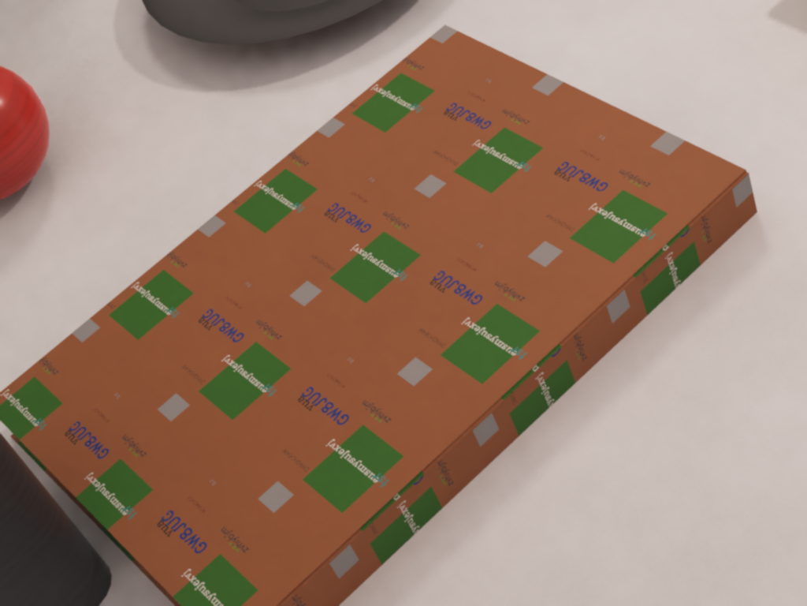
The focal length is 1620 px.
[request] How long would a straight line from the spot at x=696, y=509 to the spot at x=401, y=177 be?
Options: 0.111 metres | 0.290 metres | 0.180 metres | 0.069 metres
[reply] 0.180 metres
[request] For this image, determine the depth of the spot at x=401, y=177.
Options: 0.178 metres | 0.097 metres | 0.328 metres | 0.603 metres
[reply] 0.603 metres
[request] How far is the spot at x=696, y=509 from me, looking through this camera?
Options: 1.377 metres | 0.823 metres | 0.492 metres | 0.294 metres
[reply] 0.492 metres
